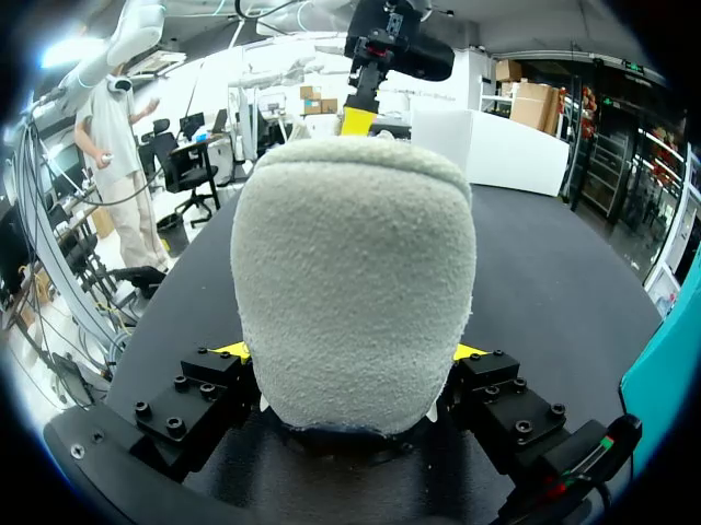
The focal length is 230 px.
I want to know how far the surface at x=336, y=98 is from the camera. Measure in feet.
The surface at x=336, y=98 is at a depth of 11.0 feet.
If I'm looking through this camera, how far away is the surface at x=427, y=96, in feet?
The surface at x=427, y=96 is at a depth of 10.4 feet.
Is it the case that the surface at x=248, y=95 is closer to the camera than the surface at x=517, y=112?
yes
Depth estimate for the surface at x=482, y=247, please. Measure in feet.
The estimated depth of the surface at x=482, y=247 from the camera is 0.7 feet.
What distance is the surface at x=222, y=265 from the camera at, in feet?
Along the camera's viewing axis, the surface at x=222, y=265 is 0.6 feet out.
how far away is the surface at x=455, y=90 from the camera in this shot
Measure in feet.
The camera is separated from the surface at x=455, y=90 by 10.4 feet.
Estimate the true distance between the surface at x=336, y=98 and the surface at x=455, y=90. Measure in feet.
The surface at x=455, y=90 lies at a distance from the surface at x=336, y=98 of about 7.3 feet.
